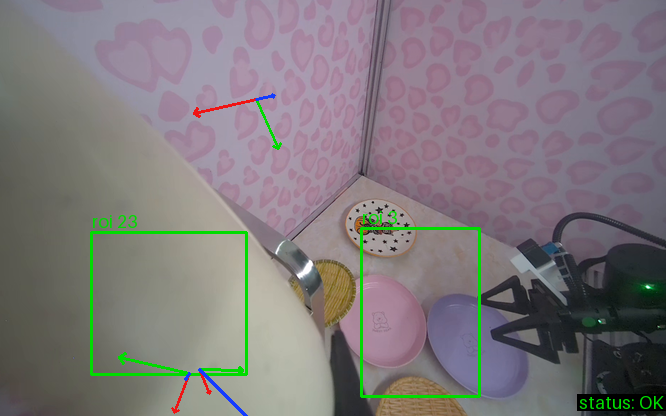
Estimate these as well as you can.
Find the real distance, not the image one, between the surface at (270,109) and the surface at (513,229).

80.2 cm

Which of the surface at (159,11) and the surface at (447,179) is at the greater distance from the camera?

The surface at (447,179)

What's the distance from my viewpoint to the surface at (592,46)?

50.5 cm

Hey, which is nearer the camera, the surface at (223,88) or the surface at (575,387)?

The surface at (223,88)

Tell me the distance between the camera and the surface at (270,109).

52.5 cm

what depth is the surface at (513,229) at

78.8 cm

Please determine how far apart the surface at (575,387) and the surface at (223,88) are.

88.0 cm

